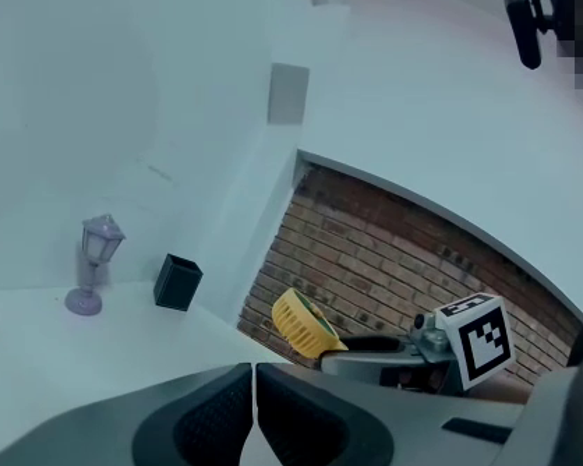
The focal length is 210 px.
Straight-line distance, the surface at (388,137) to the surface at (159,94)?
78 centimeters.
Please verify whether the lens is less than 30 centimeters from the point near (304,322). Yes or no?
Yes.
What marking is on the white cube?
It has a black-and-white square marker pattern, like a fiducial tag.
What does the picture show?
A tilted view past dark gripper fingers shows a small purple lantern and a dark box on a white surface, with a yellow-ended device, a cube with a printed marker and a brick-patterned area to the right.
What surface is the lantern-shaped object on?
A plain white surface
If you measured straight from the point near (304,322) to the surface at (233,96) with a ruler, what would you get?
66 centimeters.
